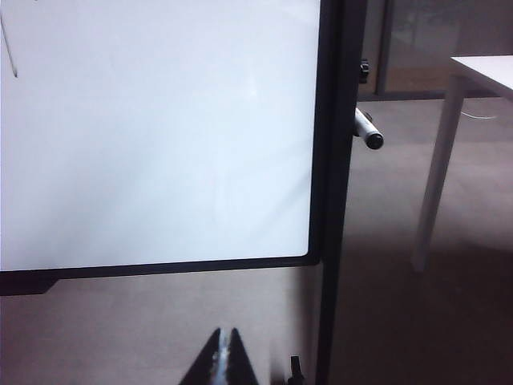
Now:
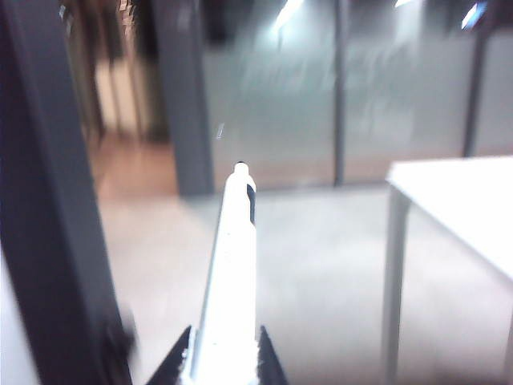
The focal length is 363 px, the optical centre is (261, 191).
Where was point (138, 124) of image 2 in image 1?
hidden
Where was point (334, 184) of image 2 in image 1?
[374, 94]
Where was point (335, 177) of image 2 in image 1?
[375, 88]
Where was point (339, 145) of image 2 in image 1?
[382, 54]
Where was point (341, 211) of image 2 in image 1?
[380, 120]
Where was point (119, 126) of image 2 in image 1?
hidden
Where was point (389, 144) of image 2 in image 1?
[433, 54]
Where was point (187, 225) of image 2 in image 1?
hidden
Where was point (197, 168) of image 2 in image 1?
hidden
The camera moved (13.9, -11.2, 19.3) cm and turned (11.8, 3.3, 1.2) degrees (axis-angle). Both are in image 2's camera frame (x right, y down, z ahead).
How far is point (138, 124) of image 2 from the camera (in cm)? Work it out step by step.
Match in image 1: hidden, so can't triangulate
Depth by eye ≈ 287.6 cm
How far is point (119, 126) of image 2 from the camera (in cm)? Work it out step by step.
Match in image 1: hidden, so can't triangulate
Depth by eye ≈ 288.0 cm
